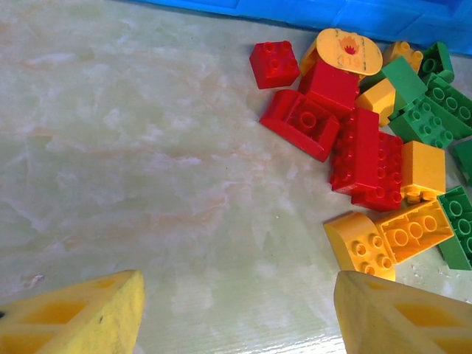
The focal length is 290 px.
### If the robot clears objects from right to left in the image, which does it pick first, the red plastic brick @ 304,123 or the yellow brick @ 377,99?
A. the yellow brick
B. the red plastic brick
A

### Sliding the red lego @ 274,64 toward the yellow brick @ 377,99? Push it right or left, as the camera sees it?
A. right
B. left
A

